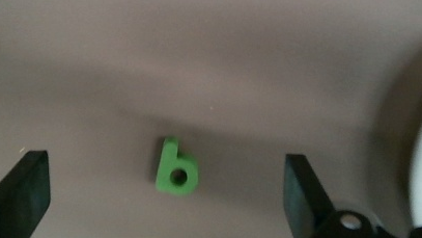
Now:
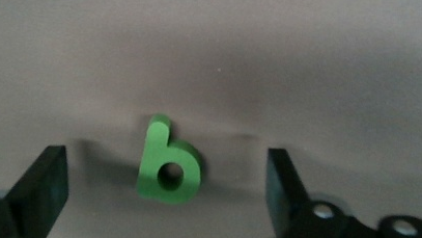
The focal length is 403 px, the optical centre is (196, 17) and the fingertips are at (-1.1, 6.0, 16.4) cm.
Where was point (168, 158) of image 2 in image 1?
[177, 166]
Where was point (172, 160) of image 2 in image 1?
[180, 167]
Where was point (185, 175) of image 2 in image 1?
[188, 177]
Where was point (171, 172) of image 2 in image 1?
[178, 173]
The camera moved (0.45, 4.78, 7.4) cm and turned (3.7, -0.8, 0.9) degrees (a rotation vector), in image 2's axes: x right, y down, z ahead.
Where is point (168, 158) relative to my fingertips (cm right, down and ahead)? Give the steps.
Match in image 1: (177, 166)
Lens distortion: small
Without the rotation = (177, 166) rotated by (-3.7, 0.8, -0.9) degrees = (185, 197)
Disparity in y = 197 − 158 = 39 px
Pixels from centre = 197 − 17 = 180 px
Depth = (focal length × move down − pixels from centre × move ahead) / disparity = (403 × 4.78 − 180 × 7.4) / 39 = (1926.34 − 1332) / 39 = 594.34 / 39 = 15.2 cm
Right of the camera = (x − centre x) × depth / focal length = (168 − 196) × 15.2 / 403 = -1.1 cm
Down from the camera = (y − centre y) × depth / focal length = (158 − 17) × 15.2 / 403 = 5.3 cm
Offset = (right, down, depth) − fingertips = (-1.1, 5.3, 15.2) − (-1.1, 6.0, 16.4) = (0.0, -0.7, -1.2) cm
Between the fingers? yes
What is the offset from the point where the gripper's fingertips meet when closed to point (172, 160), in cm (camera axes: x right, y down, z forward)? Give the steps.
Match in image 1: (180, 167)
Lens distortion: small
Without the rotation = (180, 167) rotated by (-3.7, 0.8, -0.9) degrees = (188, 198)
Disparity in y = 198 − 160 = 38 px
Pixels from centre = 198 − 17 = 181 px
Depth = (focal length × move down − pixels from centre × move ahead) / disparity = (403 × 4.78 − 181 × 7.4) / 38 = (1926.34 − 1339.4) / 38 = 586.94 / 38 = 15.4 cm
Right of the camera = (x − centre x) × depth / focal length = (172 − 196) × 15.4 / 403 = -0.9 cm
Down from the camera = (y − centre y) × depth / focal length = (160 − 17) × 15.4 / 403 = 5.5 cm
Offset = (right, down, depth) − fingertips = (-0.9, 5.5, 15.4) − (-1.1, 6.0, 16.4) = (0.2, -0.5, -1.0) cm
Between the fingers? yes
